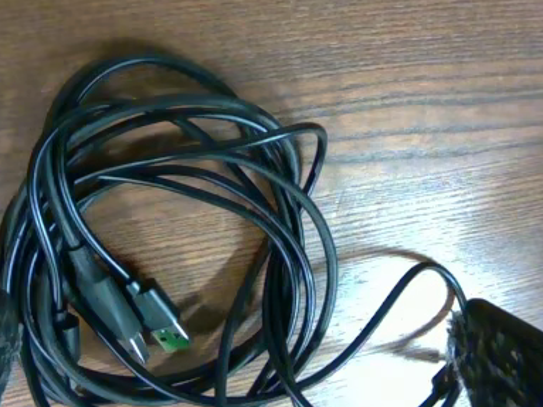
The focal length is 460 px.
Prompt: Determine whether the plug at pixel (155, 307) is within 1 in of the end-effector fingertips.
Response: no

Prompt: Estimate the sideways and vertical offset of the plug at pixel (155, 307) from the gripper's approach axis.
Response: left 1.2 in, down 1.8 in

